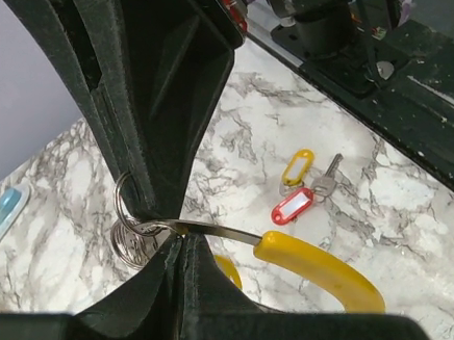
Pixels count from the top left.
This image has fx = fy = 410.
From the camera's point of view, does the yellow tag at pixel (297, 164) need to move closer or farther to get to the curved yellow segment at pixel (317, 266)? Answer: closer
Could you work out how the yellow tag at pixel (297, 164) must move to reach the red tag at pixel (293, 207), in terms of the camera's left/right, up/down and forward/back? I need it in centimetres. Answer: 1.1 left, then 4.5 down, then 2.9 back
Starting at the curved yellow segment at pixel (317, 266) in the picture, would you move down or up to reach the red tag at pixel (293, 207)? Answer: up
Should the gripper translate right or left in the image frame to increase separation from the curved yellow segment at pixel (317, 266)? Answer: left
